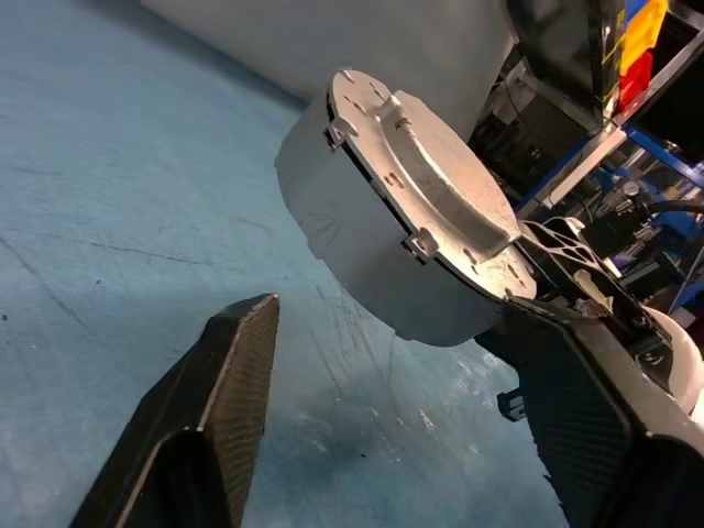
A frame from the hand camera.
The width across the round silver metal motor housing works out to 7 cm.
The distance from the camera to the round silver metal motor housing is 9 cm.
